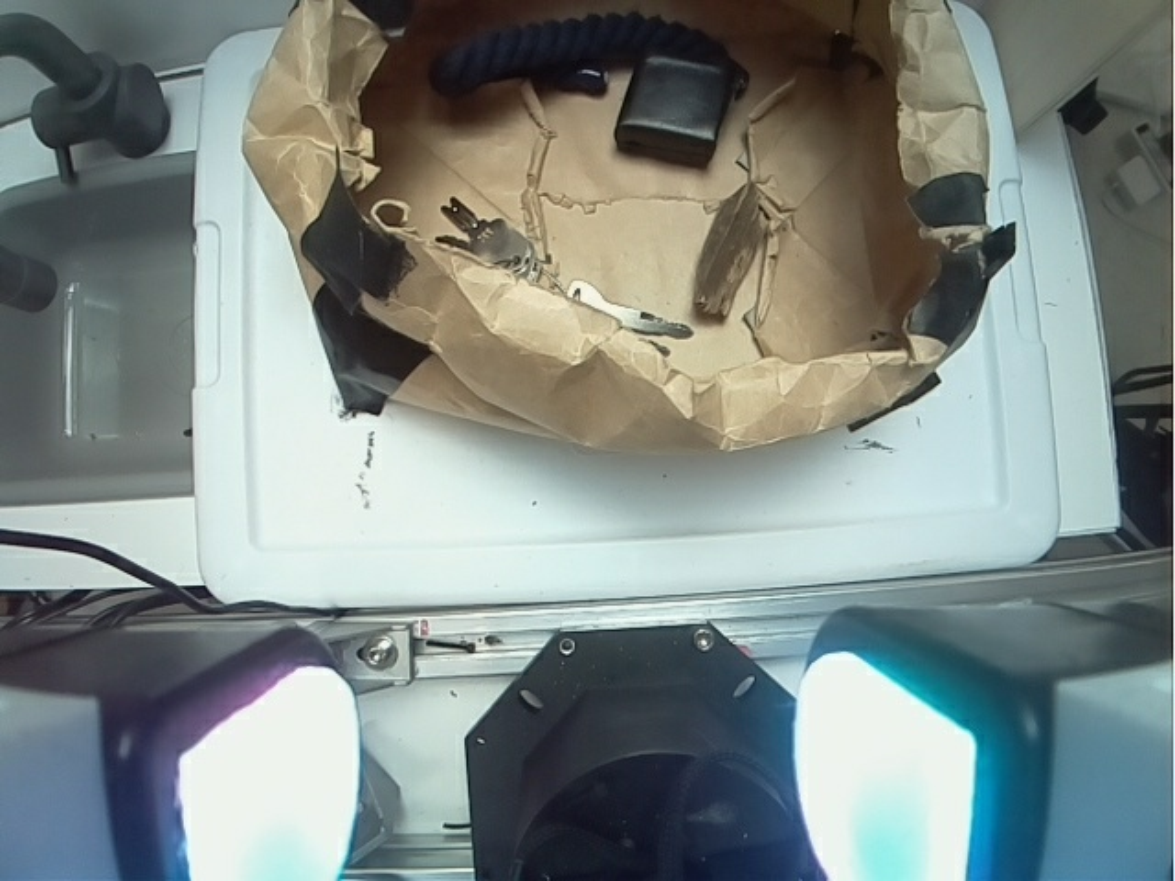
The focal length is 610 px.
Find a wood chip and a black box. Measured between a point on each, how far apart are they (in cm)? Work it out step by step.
Wood chip: pixel (729, 257), depth ≈ 28.3 cm
Black box: pixel (678, 107), depth ≈ 27.0 cm
Gap across the image ≈ 7.1 cm
Depth gap = 28.3 - 27.0 = 1.3 cm
Straight-line distance = sqrt(gap across the image^2 + depth gap^2) = sqrt(7.1^2 + 1.3^2) = 7.2 cm
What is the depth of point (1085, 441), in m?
0.28
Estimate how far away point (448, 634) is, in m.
0.28
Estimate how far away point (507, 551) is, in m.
0.28
